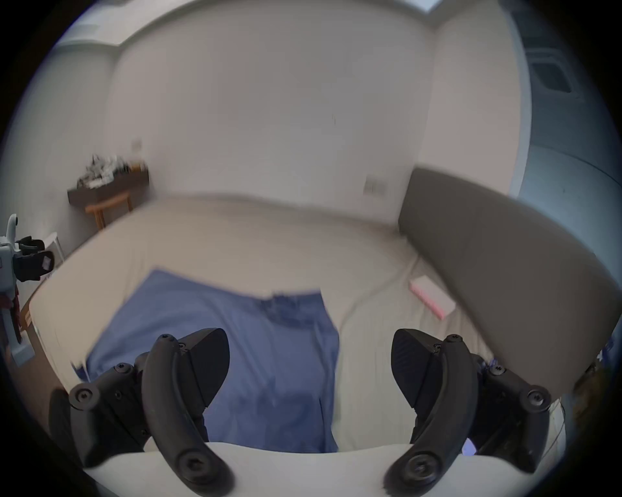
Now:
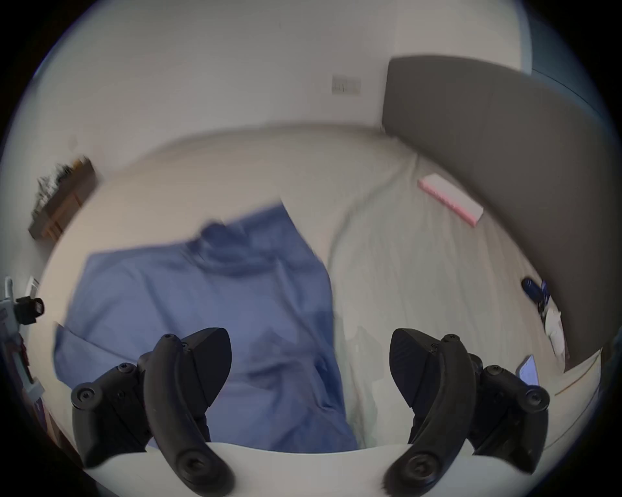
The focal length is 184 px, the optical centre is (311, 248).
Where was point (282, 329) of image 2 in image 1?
[312, 357]
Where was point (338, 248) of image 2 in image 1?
[346, 322]
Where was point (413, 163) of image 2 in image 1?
[412, 264]
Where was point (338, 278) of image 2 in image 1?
[343, 339]
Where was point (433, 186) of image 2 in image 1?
[419, 286]
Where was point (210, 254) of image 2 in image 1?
[277, 311]
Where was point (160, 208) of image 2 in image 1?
[227, 261]
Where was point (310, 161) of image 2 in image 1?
[337, 257]
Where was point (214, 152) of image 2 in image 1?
[267, 225]
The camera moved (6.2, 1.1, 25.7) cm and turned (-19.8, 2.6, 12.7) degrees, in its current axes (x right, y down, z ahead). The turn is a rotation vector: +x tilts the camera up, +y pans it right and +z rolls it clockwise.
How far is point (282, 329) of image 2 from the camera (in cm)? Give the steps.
Same point in image 1: (312, 357)
Lens distortion: too large to triangulate
Estimated depth ≈ 21.4 cm
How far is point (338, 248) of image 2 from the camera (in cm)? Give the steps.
Same point in image 1: (346, 322)
Lens distortion: small
Without the rotation = (346, 322) rotated by (19.8, -2.6, -12.7) degrees = (343, 247)
Disparity in x = 343 - 338 = 5 px, too small to triangulate
Estimated depth ≈ 31.5 cm
